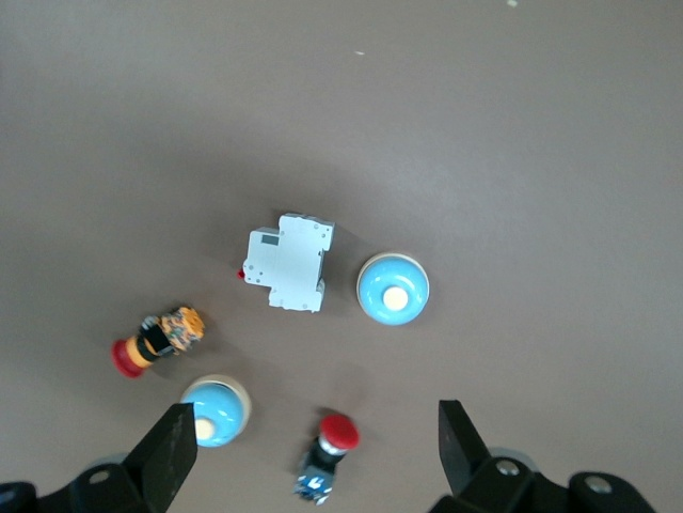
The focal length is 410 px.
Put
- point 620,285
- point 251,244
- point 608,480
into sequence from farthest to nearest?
point 620,285
point 251,244
point 608,480

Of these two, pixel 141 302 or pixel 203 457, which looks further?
pixel 203 457

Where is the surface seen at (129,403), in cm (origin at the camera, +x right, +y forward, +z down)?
(-21.3, 40.8, 14.4)

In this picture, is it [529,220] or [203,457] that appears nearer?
[529,220]

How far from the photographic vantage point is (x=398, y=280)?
1.109 feet

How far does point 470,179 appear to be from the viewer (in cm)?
35.5

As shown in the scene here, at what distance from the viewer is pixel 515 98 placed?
1.122 ft

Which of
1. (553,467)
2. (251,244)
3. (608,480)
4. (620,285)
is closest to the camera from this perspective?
(608,480)

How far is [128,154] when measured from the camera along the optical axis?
1.192 ft

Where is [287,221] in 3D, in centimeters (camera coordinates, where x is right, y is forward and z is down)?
(-4.6, 33.5, -2.9)

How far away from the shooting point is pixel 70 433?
41.6 centimetres

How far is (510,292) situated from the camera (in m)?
0.371

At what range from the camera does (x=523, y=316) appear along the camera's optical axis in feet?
1.229

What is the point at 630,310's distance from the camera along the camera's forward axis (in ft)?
1.210

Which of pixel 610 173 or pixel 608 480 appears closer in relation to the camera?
pixel 608 480

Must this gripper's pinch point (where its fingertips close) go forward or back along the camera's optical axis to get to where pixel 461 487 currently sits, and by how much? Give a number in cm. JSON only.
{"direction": "back", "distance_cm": 5.0}

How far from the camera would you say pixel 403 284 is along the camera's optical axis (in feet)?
1.108

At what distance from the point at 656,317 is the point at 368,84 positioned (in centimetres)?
32.9

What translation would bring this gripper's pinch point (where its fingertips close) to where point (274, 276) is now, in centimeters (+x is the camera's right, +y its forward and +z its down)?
(-4.6, 17.9, -4.5)

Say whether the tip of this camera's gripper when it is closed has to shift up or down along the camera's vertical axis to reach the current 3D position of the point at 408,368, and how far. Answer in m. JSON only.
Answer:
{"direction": "down", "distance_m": 0.044}

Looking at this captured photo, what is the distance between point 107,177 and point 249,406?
24.9 centimetres

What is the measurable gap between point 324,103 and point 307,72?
2.9 centimetres

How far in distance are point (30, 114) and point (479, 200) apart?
40.2 cm

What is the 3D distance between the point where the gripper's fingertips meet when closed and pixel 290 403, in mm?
253

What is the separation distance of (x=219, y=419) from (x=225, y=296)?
0.360ft

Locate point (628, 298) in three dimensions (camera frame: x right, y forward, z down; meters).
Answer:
(0.255, 0.367, 0.036)

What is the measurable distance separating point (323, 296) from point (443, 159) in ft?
0.520
